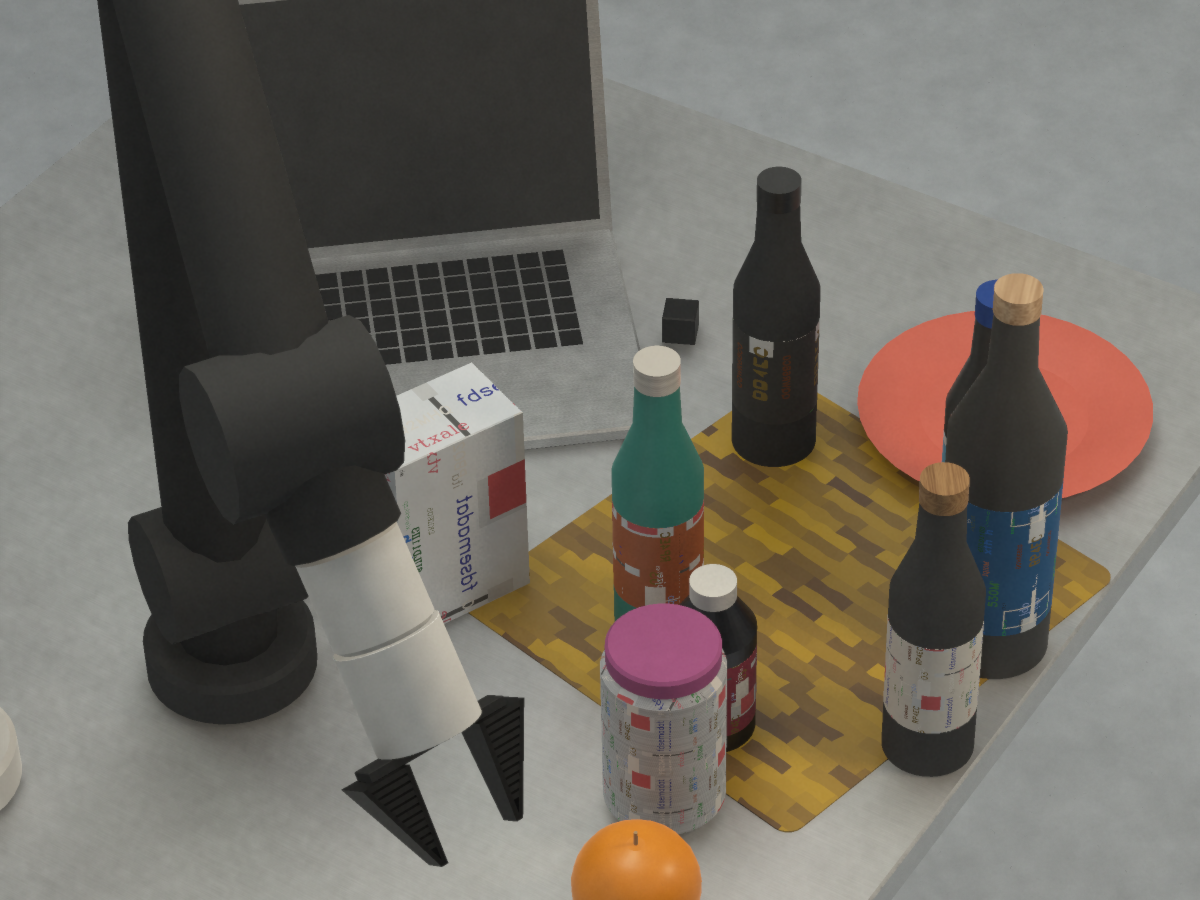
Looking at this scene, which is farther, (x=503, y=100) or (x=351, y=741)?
(x=503, y=100)

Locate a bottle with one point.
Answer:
(776, 332)

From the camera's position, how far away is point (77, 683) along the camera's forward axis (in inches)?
92.61

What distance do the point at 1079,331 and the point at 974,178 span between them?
1386mm

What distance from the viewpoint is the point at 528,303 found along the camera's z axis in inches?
103.17

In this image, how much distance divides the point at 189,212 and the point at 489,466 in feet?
1.608

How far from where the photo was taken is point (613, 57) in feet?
13.560

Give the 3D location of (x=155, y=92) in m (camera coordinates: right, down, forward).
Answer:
(-0.237, -0.191, 1.891)

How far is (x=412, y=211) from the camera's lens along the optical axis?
2.661 metres

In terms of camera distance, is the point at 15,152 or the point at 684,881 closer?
the point at 684,881

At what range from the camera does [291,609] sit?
235.1cm

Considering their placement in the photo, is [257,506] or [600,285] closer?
[257,506]

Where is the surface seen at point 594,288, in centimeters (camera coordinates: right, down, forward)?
(-0.4, -12.0, 263.4)

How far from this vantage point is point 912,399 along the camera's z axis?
2541mm

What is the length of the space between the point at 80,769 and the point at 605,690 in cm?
36.3

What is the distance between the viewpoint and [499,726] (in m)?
1.915

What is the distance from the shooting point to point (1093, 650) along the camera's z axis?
3.393 metres

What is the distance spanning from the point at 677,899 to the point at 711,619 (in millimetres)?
192
